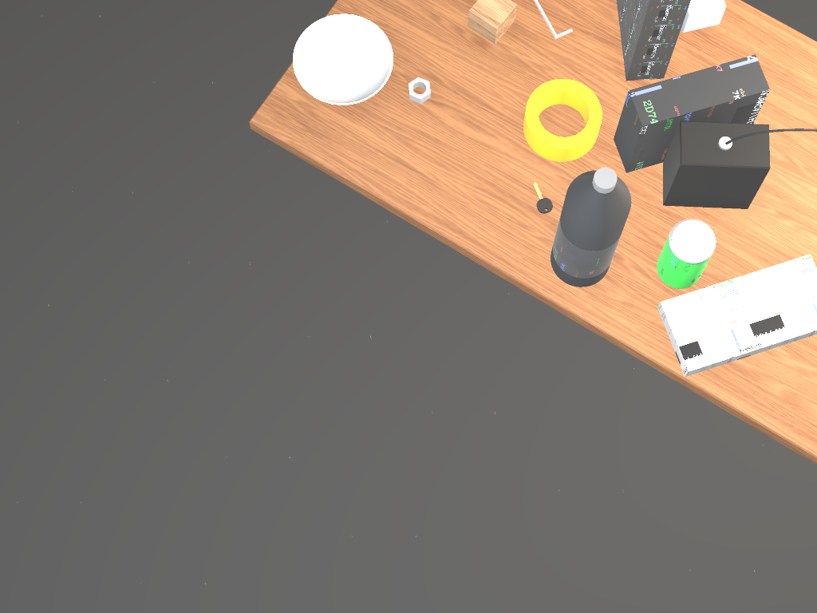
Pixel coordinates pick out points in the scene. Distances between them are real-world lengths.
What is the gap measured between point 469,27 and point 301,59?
265 millimetres

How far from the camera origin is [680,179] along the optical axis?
2.32m

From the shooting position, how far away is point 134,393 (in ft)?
9.81

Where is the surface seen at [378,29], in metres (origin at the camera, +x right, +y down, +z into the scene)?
(-0.045, -0.420, 2.462)

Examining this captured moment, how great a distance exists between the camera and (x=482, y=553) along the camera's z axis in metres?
2.90

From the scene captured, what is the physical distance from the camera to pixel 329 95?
245.5 cm

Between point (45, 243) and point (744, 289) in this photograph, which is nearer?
point (744, 289)

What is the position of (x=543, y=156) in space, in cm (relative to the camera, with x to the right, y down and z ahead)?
(20.3, -22.5, 243.5)

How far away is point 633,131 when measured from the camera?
232.3 centimetres

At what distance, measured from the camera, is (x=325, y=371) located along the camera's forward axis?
3.01 metres

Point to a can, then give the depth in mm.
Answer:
(685,253), 2261 mm

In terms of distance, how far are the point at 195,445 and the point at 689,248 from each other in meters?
1.10

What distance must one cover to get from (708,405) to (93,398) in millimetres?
1134

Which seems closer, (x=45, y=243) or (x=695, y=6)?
(x=695, y=6)

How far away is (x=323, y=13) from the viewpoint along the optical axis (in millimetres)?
3233

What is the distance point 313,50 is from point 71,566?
3.459 feet

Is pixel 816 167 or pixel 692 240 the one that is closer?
pixel 692 240

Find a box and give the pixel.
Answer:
(743, 315)

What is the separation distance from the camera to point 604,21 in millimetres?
2507
